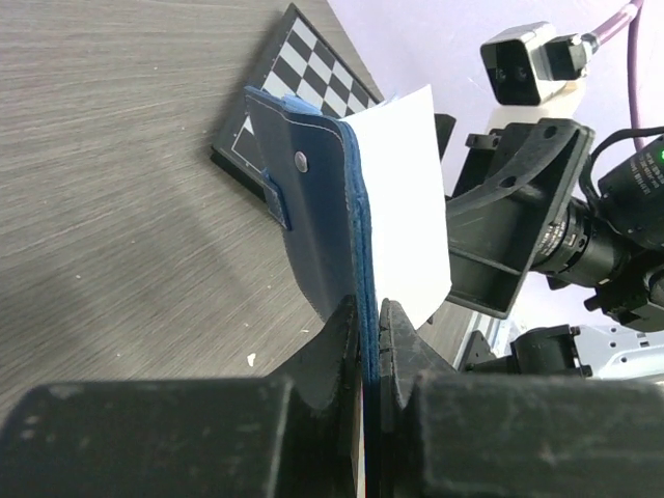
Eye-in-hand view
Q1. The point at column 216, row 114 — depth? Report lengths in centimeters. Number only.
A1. 42.9

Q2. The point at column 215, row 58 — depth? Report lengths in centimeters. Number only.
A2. 46.2

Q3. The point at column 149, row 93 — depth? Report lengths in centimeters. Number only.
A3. 38.2

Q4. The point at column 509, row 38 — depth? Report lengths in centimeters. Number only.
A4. 24.4

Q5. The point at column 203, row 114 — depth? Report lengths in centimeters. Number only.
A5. 41.8

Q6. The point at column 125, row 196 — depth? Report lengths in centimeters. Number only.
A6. 32.8

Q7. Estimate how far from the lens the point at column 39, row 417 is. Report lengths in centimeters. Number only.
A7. 3.4

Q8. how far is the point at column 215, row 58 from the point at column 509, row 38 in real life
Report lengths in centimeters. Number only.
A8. 31.6

